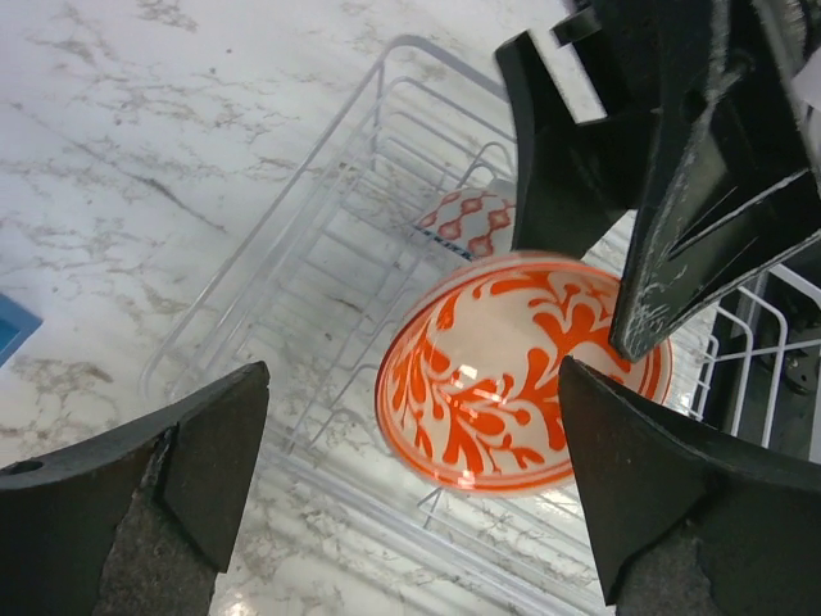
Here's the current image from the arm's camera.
[request] I need to center on the orange floral bowl at (468, 413). Shift left or right?
1: left
2: right
[reply] 2: right
[request] How far ahead along the tool axis is the orange floral bowl at (468, 413) from the TCP?
[reply] 2 cm
